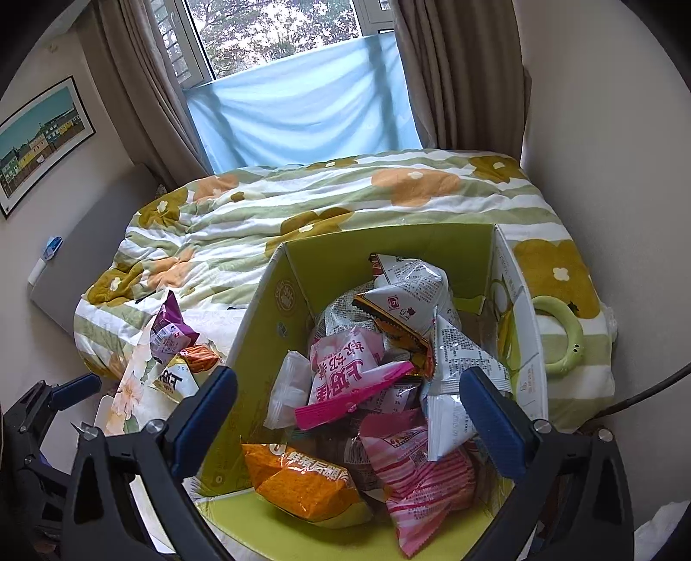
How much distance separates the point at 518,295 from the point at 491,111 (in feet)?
4.07

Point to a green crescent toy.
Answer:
(574, 335)

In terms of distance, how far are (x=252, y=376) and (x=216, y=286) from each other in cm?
62.6

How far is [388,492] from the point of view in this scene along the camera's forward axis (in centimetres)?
15.9

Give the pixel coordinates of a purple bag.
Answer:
(167, 332)

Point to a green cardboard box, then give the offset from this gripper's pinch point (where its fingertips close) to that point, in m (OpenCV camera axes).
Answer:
(267, 327), offset (-0.086, -0.001, 0.144)

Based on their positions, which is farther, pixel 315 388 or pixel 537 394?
pixel 315 388

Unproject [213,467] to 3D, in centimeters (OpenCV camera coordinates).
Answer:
(-11.6, 15.0, 17.1)

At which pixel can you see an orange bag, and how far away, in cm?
(302, 478), 16.8 cm

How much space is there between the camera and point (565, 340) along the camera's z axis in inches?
16.43

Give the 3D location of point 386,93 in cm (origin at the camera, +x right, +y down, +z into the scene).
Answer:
(20.2, -102.6, 105.7)

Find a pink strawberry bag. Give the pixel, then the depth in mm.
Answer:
(345, 366), 193 mm

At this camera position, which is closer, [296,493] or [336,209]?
[296,493]

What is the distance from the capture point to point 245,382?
0.760 ft

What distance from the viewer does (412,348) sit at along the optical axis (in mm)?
230

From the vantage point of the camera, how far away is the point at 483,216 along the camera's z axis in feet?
2.28

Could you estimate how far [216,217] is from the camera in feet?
3.18

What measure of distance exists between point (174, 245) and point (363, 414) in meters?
1.21

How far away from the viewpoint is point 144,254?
0.94m

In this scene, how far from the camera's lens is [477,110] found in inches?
36.51

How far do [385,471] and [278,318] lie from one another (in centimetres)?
19.6

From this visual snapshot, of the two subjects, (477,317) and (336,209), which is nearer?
(477,317)
